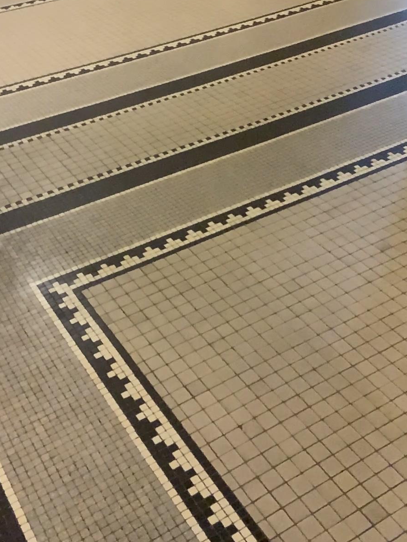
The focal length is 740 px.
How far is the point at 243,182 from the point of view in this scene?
2.63 m

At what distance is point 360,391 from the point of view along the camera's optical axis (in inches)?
72.9

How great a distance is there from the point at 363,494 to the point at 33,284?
111 cm

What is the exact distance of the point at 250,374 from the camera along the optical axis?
6.25 ft

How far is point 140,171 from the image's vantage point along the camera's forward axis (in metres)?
2.71

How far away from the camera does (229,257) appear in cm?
229

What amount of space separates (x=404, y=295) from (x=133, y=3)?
283 centimetres

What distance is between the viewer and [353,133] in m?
2.89

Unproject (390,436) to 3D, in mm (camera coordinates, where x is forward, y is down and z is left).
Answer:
(1746, 374, -426)

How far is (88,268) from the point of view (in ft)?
7.43

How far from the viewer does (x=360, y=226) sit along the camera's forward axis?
2.39m

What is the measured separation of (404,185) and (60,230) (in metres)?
1.19

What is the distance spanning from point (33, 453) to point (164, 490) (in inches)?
12.6

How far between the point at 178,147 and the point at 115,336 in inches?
41.7

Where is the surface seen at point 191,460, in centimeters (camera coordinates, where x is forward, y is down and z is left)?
(171, 42, 3)

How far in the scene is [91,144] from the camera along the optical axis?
9.48 ft

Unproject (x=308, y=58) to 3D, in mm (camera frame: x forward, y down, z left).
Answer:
(3484, -1021, -506)
